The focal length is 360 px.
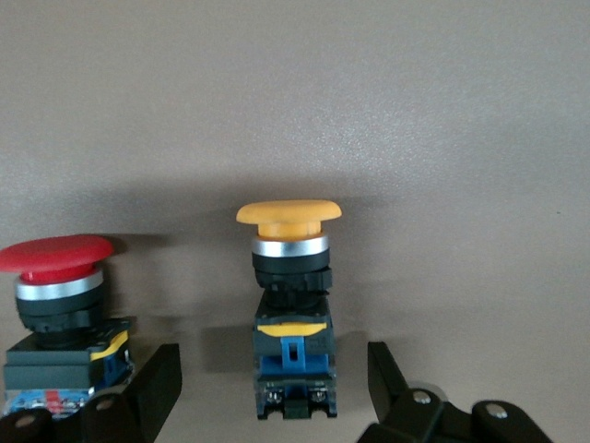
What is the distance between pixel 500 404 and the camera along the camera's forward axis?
0.324ft

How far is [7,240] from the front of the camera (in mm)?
156

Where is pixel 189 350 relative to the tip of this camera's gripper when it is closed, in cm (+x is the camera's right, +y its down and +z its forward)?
(-3.9, -0.1, -0.1)

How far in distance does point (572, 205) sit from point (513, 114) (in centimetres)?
4.8

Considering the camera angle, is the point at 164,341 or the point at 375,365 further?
the point at 164,341

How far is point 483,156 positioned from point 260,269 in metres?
0.107

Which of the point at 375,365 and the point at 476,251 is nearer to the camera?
the point at 375,365

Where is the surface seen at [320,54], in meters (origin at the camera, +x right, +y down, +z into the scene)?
(0.010, -0.070, 0.148)

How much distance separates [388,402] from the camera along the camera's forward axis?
0.382 ft

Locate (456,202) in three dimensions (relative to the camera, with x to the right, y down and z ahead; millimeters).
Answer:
(70, -9, 156)

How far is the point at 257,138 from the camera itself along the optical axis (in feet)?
0.498

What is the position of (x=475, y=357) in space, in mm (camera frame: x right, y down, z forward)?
(83, 62, 164)

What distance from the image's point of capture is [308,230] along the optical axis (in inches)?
5.29

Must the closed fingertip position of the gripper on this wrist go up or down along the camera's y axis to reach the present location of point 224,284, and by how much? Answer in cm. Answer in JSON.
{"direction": "up", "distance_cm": 3.2}

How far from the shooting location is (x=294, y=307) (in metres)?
0.133

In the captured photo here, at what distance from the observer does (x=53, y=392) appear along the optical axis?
0.443ft

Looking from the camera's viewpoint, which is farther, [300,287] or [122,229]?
[122,229]

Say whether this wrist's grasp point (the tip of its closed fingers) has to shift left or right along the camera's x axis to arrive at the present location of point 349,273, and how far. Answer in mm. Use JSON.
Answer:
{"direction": "right", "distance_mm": 34}

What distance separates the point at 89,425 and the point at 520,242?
0.572 feet

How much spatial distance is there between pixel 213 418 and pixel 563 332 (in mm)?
168

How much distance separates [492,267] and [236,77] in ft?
0.457

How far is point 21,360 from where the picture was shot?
13.4 cm

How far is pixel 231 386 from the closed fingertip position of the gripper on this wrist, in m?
0.025

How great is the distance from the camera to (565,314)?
162 millimetres

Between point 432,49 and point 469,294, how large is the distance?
0.108 meters
